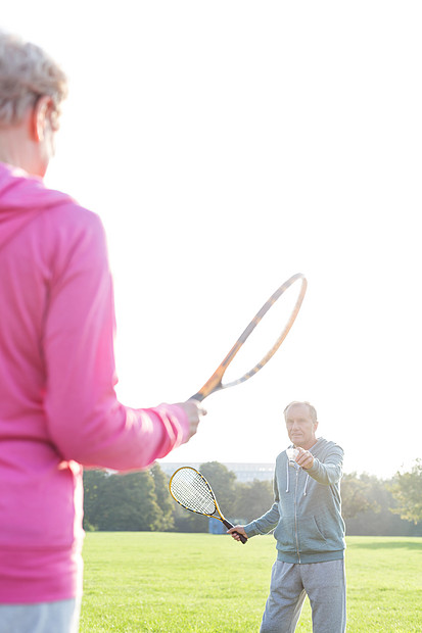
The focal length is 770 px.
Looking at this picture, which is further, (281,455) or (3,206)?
(281,455)

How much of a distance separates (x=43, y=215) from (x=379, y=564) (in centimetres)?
2808

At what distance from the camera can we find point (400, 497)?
65688 mm

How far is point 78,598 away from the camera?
162 cm

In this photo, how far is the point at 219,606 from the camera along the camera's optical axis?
1359 cm

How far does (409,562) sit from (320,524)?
975 inches

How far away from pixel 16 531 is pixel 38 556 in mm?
73

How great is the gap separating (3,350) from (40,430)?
0.58 feet

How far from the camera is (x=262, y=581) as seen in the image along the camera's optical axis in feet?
62.5

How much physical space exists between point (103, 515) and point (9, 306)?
2584 inches

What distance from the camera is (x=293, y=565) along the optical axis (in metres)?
5.91

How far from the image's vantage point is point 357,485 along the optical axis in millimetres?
71250

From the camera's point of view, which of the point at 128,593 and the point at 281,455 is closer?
the point at 281,455

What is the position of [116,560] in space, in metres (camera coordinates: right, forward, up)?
(-3.29, 26.92, -8.53)

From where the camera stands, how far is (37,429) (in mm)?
1543

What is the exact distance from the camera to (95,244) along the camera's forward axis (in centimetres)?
157

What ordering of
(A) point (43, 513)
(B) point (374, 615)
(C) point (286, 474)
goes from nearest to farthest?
(A) point (43, 513), (C) point (286, 474), (B) point (374, 615)

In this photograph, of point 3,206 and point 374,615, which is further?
point 374,615

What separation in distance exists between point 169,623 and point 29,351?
10.5 metres

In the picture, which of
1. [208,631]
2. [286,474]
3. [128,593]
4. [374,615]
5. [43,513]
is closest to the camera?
[43,513]

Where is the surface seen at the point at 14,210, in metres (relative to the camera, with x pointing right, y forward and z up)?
(-0.39, 1.54, 0.21)

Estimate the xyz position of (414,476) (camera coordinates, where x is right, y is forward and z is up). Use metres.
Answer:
(17.37, 65.69, -13.66)

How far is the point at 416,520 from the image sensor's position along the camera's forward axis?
63.3 meters
